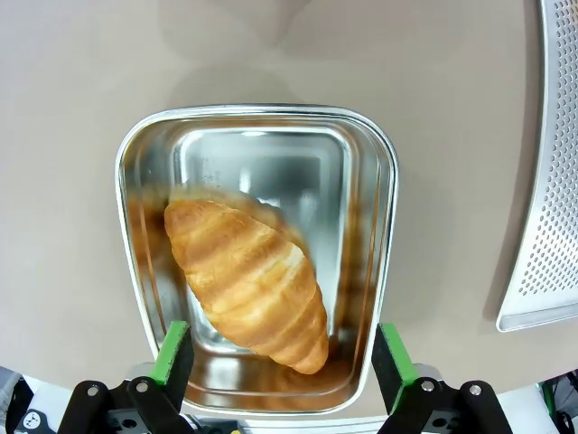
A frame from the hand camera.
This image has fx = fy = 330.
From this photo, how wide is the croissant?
6.8 centimeters
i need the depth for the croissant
17.4 centimeters
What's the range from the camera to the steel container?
13.5 centimeters
